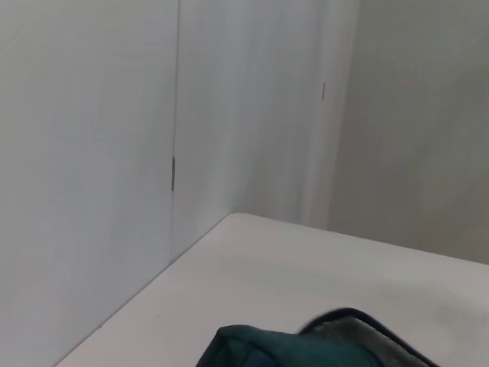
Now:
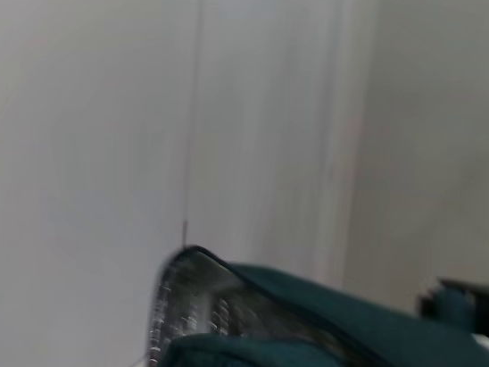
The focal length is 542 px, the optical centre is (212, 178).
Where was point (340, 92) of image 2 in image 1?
[331, 11]
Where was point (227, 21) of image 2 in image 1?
out of view
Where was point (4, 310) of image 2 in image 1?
out of view
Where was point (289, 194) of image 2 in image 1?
[277, 124]
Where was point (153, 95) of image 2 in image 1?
[129, 40]
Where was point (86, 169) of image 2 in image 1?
[61, 129]
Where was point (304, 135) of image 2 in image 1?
[293, 61]
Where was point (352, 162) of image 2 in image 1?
[341, 83]
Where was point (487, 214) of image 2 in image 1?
[475, 133]
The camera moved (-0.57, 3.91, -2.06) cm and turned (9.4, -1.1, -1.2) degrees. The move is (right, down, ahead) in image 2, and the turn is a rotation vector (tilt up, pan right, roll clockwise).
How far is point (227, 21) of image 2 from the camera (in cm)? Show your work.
Match in image 1: out of view, so can't triangulate
Depth ≈ 66.4 cm
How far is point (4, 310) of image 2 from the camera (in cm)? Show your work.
Match in image 1: out of view, so can't triangulate
Depth ≈ 41.2 cm
